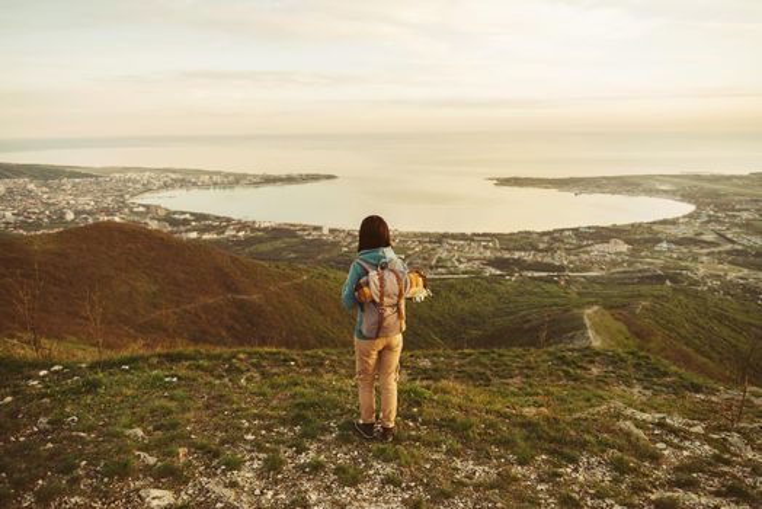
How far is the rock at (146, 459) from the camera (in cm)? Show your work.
Opposite edges: (134, 452), (157, 463)
Actual span ≈ 41.4 cm
Span in pixels = √((157 − 134)² + (463 − 452)²) = 25 px
Focal length ≈ 480 px
Distance from the camera = focal length × actual span / span in pixels = 480 × 41.4 / 25 = 794.9 cm
